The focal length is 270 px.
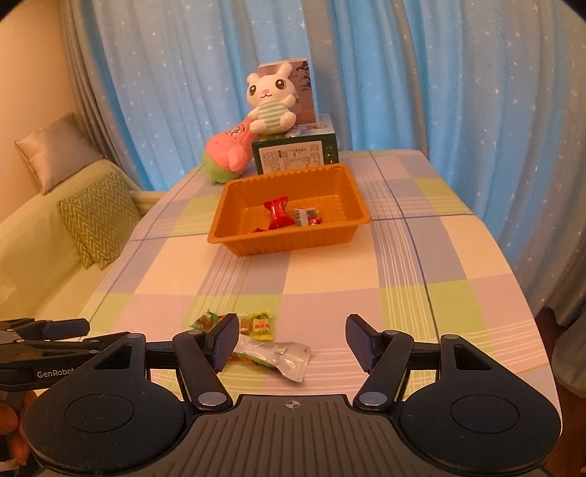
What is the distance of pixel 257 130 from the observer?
2.004 feet

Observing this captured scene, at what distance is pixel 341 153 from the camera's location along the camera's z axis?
0.816 metres

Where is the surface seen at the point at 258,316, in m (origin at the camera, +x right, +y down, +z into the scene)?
(-0.048, 0.087, 0.376)

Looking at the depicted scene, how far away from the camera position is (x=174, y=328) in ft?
1.281

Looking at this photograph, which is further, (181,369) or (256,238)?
(256,238)

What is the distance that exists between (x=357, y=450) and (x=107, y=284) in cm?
61.4

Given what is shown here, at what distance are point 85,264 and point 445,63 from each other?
1.761 m

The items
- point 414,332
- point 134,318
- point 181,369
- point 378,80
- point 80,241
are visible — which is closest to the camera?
point 181,369

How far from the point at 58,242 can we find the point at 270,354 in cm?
135.7

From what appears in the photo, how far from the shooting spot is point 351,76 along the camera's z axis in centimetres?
73.4

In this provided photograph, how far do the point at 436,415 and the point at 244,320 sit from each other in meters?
0.345

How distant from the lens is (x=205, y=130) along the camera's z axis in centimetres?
106.9

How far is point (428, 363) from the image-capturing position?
0.080 m

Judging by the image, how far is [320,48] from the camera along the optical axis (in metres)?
0.656

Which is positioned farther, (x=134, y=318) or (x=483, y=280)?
(x=134, y=318)

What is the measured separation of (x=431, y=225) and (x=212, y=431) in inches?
20.80

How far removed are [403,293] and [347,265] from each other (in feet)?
0.348

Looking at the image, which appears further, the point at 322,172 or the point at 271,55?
the point at 271,55

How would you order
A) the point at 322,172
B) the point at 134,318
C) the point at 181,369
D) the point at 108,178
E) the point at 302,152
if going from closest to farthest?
1. the point at 181,369
2. the point at 134,318
3. the point at 322,172
4. the point at 302,152
5. the point at 108,178

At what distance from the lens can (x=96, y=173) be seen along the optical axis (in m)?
1.168

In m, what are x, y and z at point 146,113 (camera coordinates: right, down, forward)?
(-0.747, -0.718, 1.128)

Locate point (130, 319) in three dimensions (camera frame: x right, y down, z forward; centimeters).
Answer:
(-28.4, 11.5, 41.3)

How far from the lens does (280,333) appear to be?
0.363m
